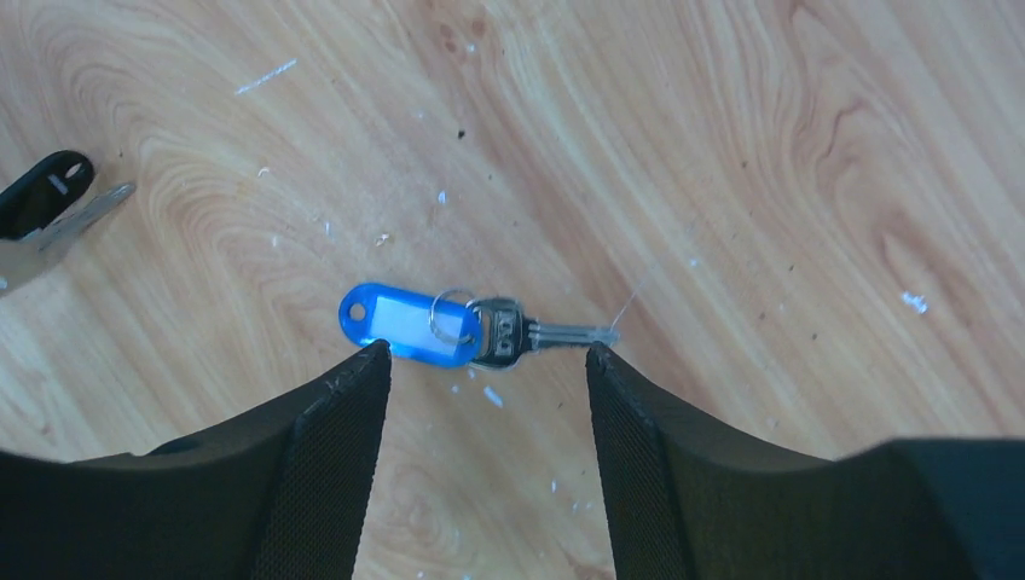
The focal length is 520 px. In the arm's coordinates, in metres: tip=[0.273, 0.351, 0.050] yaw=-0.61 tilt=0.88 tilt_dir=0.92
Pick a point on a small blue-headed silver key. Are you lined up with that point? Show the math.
Small blue-headed silver key: pixel (432, 331)
Spot straight below the gripper: (486, 346)
Offset right in the picture ≈ -0.018 m
Offset up in the picture ≈ 0.005 m
Picture right, in the arm's axes = (cos(yaw), sin(yaw)) = (cos(-0.61), sin(-0.61)) = (0.820, -0.573)
Picture up, in the arm's axes = (-sin(yaw), cos(yaw)) = (0.573, 0.820)
Move = offset right × picture right + offset up × picture up = -0.018 × (0.820, -0.573) + 0.005 × (0.573, 0.820) = (-0.012, 0.014) m
Goal = tip + move = (0.273, 0.351) + (-0.012, 0.014) = (0.261, 0.365) m
Distance to move = √((-0.012)² + 0.014²) = 0.018 m
Lined up (within 0.02 m)? 0.018 < 0.02, so yes
